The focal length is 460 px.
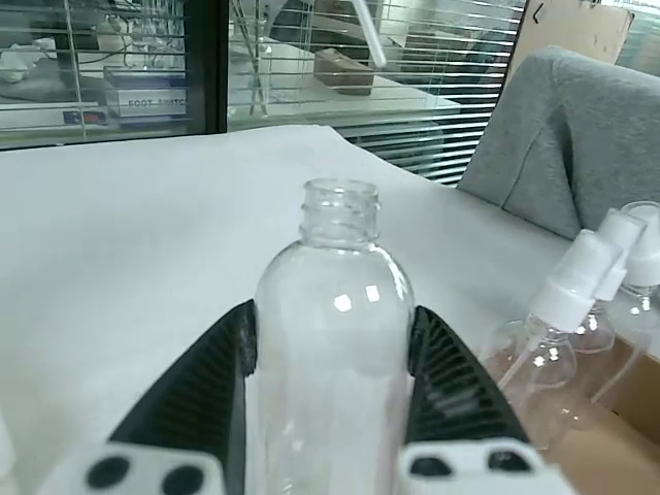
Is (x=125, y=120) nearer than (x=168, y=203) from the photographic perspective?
No

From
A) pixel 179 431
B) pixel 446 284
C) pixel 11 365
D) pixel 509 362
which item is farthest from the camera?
pixel 446 284

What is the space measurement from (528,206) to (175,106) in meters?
0.488

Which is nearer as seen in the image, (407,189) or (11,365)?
(11,365)

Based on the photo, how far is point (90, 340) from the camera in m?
0.301

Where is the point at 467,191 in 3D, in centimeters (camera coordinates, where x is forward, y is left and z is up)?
(58.0, -15.8, 7.1)

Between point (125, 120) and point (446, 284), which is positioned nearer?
point (446, 284)

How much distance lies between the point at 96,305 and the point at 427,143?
829 mm

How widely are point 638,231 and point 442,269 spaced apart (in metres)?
0.241

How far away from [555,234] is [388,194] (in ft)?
0.659

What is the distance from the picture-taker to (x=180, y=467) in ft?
0.237

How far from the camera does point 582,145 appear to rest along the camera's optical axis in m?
0.400

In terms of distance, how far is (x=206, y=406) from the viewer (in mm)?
91

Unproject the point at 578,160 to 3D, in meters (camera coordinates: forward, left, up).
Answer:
(0.414, -0.210, 0.078)

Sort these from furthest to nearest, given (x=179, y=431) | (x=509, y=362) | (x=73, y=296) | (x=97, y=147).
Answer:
(x=97, y=147) > (x=73, y=296) > (x=509, y=362) > (x=179, y=431)

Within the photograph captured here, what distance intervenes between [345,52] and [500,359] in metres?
0.709

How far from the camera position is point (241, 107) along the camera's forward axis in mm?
726

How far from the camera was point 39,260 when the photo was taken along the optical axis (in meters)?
0.358

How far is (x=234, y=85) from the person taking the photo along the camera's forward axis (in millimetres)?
703

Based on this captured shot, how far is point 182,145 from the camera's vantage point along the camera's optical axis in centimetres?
60.2

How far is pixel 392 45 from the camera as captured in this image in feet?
2.920

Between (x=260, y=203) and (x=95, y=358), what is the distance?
252 millimetres

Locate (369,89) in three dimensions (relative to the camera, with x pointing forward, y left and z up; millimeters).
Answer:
(889, -55, 303)
